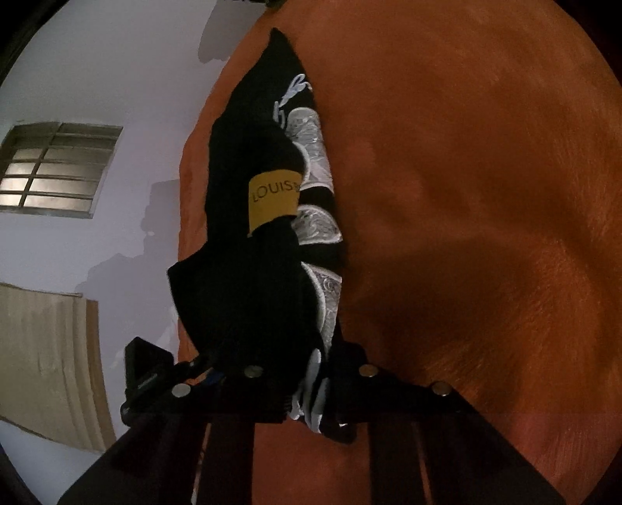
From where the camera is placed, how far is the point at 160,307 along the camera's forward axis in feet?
2.575
